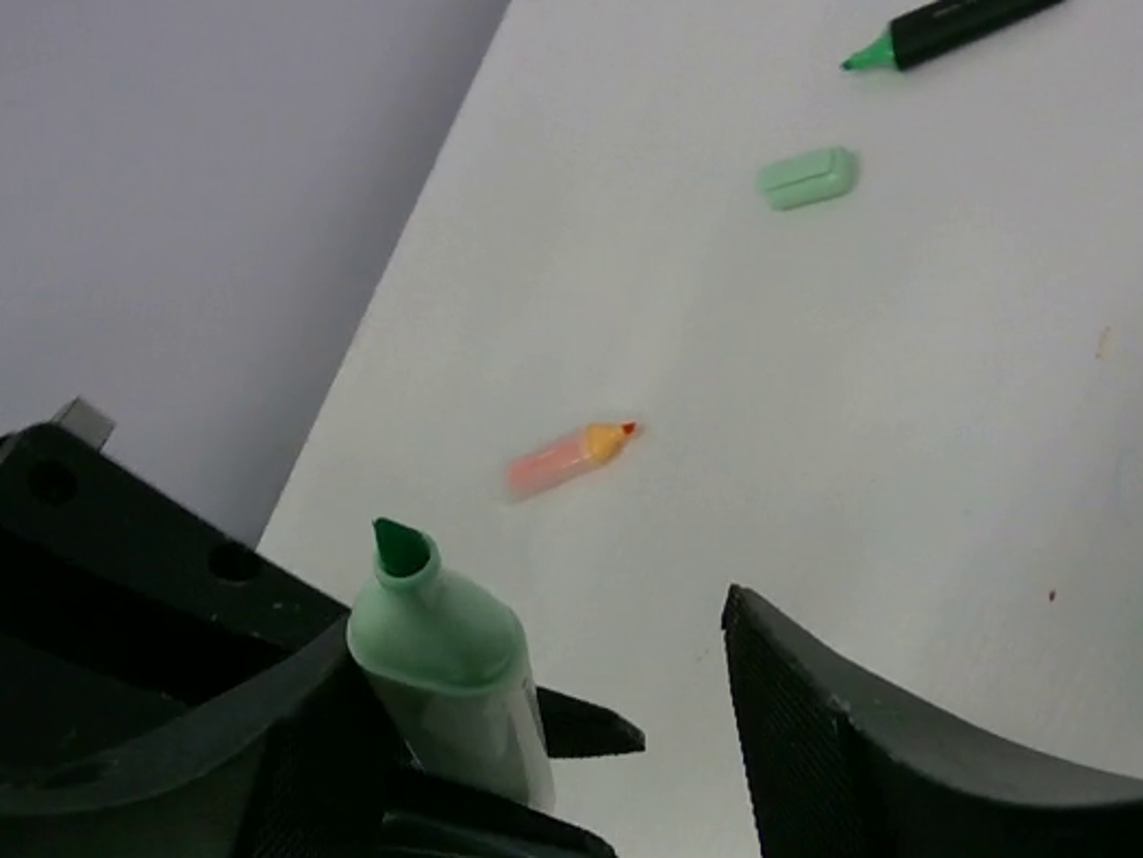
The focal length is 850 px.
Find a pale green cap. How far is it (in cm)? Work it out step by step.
Position in the image: (809, 177)
Opposite edges: (760, 191), (857, 165)
Apparent size = √((857 - 760)² + (191 - 165)²) = 100 px
True size ≈ 4.7 cm
Distance from the camera = focal length · true size / apparent size = 850 · 4.7 / 100 = 40.0 cm
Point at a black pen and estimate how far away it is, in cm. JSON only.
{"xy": [961, 18], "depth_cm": 38.2}
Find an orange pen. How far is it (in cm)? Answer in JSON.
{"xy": [568, 452], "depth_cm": 46.7}
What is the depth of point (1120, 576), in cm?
28.8
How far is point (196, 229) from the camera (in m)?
0.633
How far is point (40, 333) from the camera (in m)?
0.588
